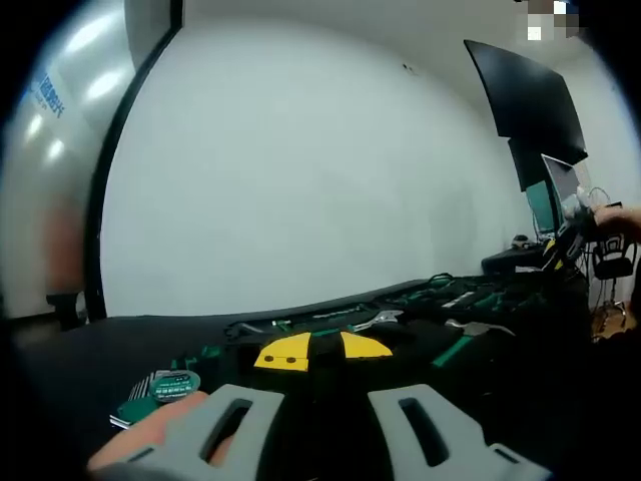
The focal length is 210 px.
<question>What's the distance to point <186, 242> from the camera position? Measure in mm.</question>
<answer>It's roughly 542 millimeters from the lens.</answer>
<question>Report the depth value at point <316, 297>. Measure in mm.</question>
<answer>Depth: 686 millimeters.</answer>
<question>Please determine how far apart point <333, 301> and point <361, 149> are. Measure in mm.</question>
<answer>Approximately 627 millimeters.</answer>
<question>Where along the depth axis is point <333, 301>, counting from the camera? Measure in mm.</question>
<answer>It's about 651 millimeters away.</answer>
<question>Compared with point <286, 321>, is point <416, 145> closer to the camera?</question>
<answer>no</answer>
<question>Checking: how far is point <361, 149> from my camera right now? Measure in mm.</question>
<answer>Maybe 846 millimeters.</answer>
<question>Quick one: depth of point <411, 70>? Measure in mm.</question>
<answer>About 1204 millimeters.</answer>
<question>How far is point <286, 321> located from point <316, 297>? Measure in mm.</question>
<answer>The distance is about 346 millimeters.</answer>
